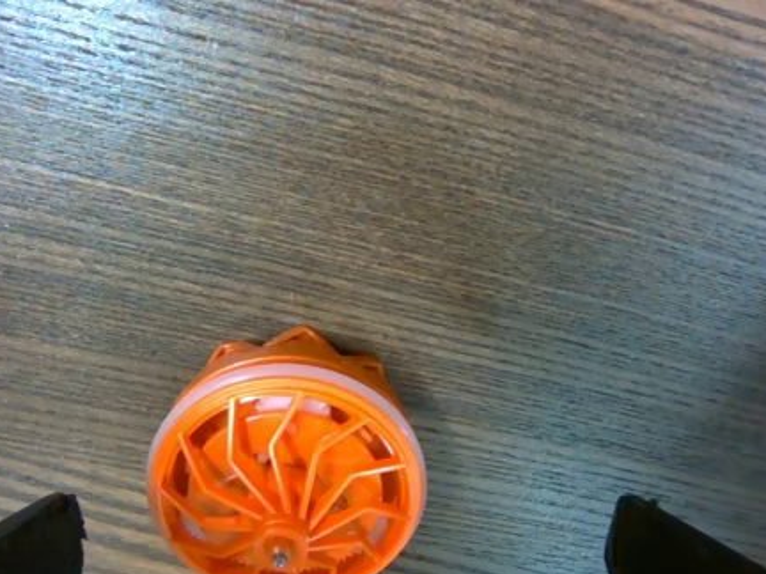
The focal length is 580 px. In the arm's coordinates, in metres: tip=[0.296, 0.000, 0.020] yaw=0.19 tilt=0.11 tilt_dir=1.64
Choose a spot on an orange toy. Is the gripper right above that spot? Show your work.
Orange toy: pixel (286, 468)
Spot straight below the gripper: (343, 508)
Error right in the picture ≈ -0.010 m
Error up in the picture ≈ 0.006 m
Picture right, in the arm's axes = (cos(yaw), sin(yaw)) = (cos(0.19), sin(0.19)) = (0.982, 0.189)
Picture up, in the arm's axes = (-sin(yaw), cos(yaw)) = (-0.189, 0.982)
Move = error right * picture right + error up * picture up = -0.010 * (0.982, 0.189) + 0.006 * (-0.189, 0.982) = (-0.011, 0.004) m
Target = tip + move = (0.296, 0.000) + (-0.011, 0.004) = (0.285, 0.004) m
Distance to move = sqrt((-0.011)^2 + 0.004^2) = 0.012 m
Lined up (within 0.02 m)? 0.012 < 0.02, so yes
